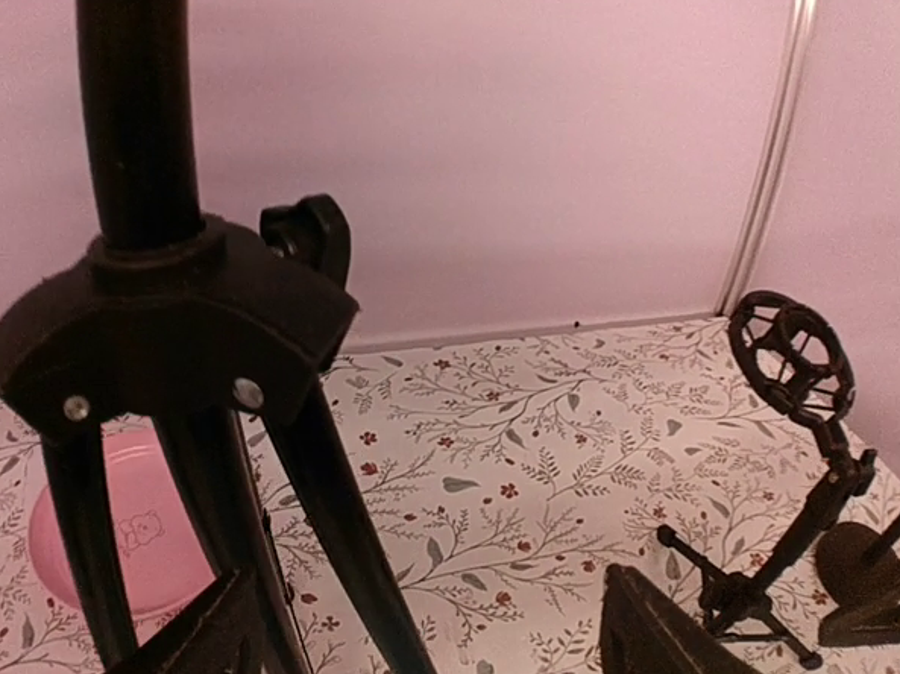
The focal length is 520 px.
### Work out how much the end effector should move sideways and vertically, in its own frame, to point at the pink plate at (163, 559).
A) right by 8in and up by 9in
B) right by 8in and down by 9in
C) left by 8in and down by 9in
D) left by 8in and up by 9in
C) left by 8in and down by 9in

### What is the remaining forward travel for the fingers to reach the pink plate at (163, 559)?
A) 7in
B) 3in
A) 7in

